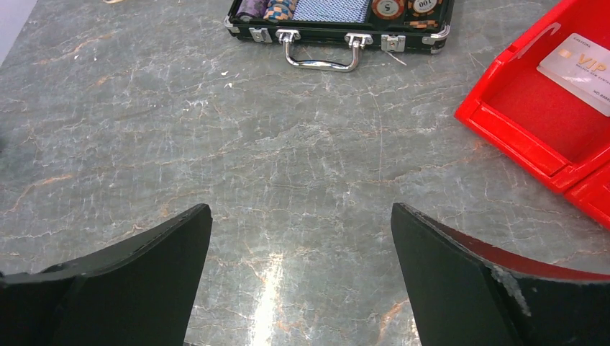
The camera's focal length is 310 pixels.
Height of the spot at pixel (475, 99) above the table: 5.0 cm
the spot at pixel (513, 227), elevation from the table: 0.0 cm
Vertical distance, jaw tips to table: 19.9 cm
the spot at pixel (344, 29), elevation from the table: 3.7 cm
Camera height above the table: 34.1 cm
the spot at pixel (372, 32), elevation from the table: 3.8 cm
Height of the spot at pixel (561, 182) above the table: 3.8 cm
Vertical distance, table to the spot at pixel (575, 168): 5.0 cm
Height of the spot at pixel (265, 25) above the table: 3.8 cm
